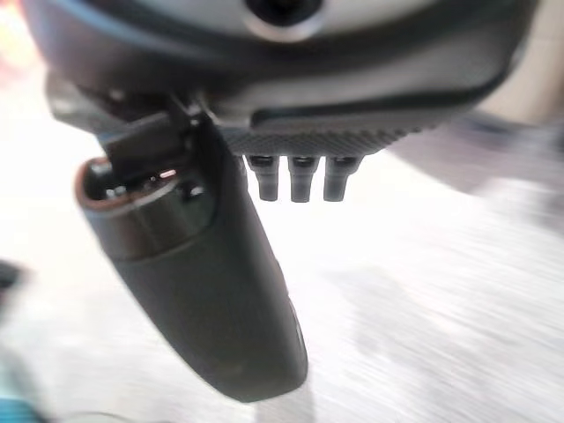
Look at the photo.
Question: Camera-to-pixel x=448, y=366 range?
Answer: 395 millimeters

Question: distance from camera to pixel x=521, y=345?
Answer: 375 millimeters

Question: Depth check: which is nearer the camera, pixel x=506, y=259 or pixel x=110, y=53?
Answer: Pixel x=110, y=53

